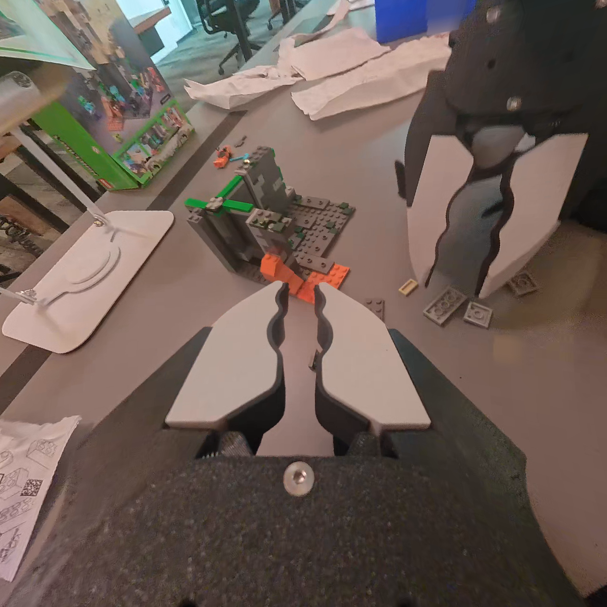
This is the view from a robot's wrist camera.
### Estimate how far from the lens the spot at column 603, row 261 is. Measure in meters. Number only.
0.192

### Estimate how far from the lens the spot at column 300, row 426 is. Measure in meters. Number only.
0.185

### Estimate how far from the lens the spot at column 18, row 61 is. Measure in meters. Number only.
0.242

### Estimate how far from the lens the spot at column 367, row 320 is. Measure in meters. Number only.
0.098

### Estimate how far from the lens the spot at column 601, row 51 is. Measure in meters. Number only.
0.113

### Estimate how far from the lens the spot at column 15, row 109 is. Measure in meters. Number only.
0.239

